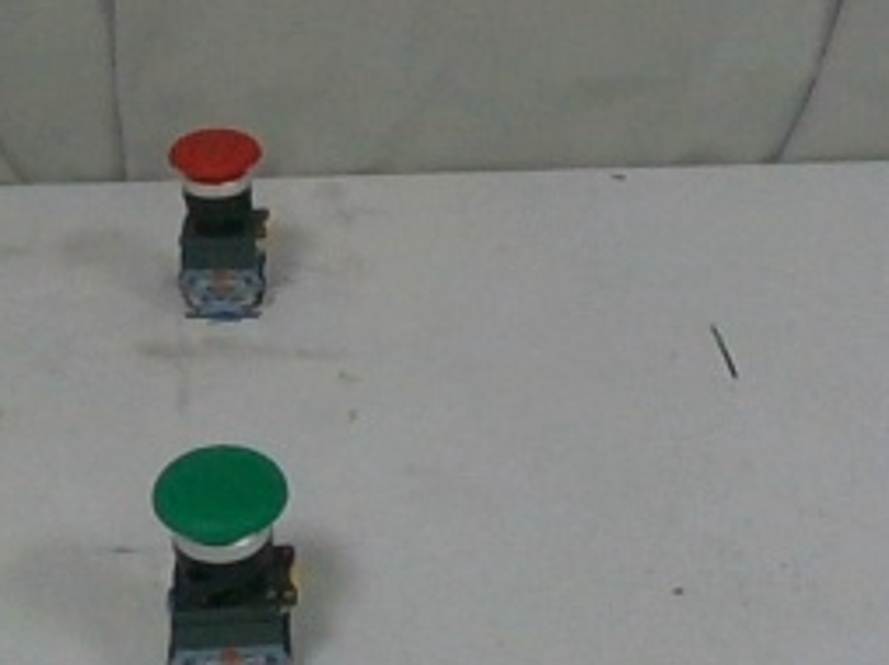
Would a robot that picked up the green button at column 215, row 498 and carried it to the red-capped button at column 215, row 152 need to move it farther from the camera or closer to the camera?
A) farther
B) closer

A

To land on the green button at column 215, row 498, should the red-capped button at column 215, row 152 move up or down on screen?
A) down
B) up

A

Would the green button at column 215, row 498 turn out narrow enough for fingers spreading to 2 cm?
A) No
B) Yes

A

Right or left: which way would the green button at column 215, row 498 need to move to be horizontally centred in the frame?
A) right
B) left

A

